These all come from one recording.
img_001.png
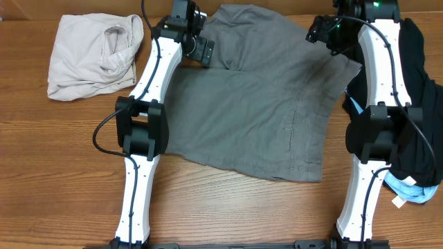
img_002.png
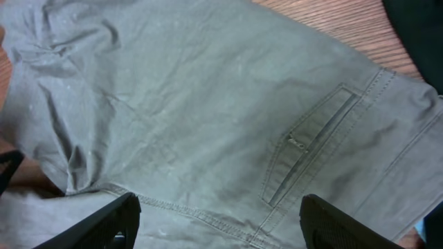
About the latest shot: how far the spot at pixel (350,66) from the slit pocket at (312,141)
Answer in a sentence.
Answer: A string stretched from the spot at pixel (350,66) to the slit pocket at (312,141) would measure 7.6 cm.
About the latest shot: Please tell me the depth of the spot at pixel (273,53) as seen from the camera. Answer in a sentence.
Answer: The image puts the spot at pixel (273,53) at a depth of 21.9 cm.
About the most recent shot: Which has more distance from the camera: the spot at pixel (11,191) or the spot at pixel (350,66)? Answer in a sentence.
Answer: Of the pair the spot at pixel (350,66) and the spot at pixel (11,191), the one farther out is the spot at pixel (11,191).
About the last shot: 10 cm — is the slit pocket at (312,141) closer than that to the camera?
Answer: no
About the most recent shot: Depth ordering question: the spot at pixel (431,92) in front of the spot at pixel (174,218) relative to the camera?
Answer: yes
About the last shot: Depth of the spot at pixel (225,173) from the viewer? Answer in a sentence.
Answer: The camera is separated from the spot at pixel (225,173) by 24.3 cm.
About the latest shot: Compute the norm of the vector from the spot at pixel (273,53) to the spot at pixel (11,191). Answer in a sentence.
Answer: The 3D distance between the spot at pixel (273,53) and the spot at pixel (11,191) comes to 42.1 cm.
